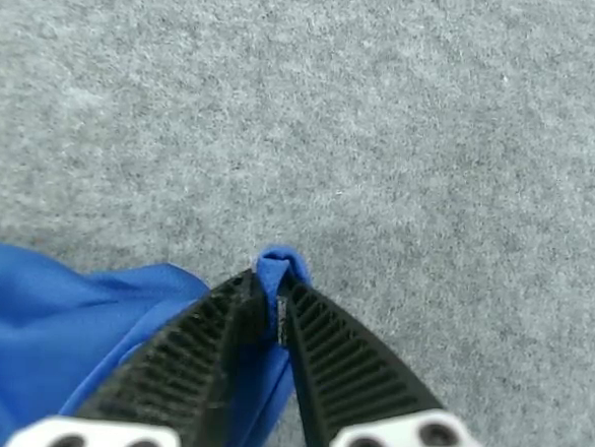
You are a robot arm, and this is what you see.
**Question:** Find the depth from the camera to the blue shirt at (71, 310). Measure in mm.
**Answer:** Somewhere near 135 millimetres.

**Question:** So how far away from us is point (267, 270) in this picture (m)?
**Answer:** 0.138 metres, roughly.

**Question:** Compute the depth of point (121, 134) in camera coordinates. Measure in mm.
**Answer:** About 162 millimetres.

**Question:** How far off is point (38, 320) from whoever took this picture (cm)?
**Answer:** Roughly 13.2 centimetres.

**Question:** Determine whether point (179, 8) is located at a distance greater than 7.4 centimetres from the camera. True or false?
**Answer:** True

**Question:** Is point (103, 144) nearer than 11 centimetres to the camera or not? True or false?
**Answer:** False

